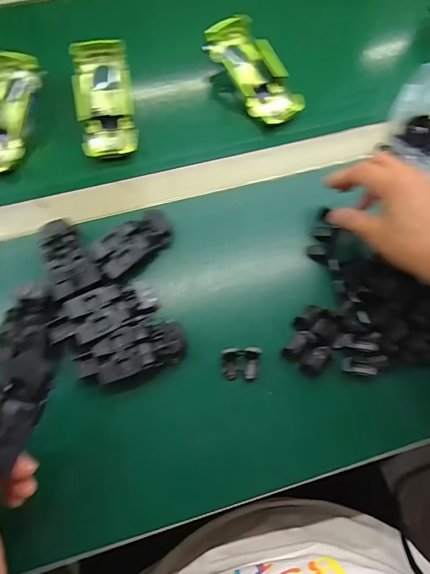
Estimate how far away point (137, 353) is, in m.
0.33
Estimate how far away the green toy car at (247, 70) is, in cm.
44.0
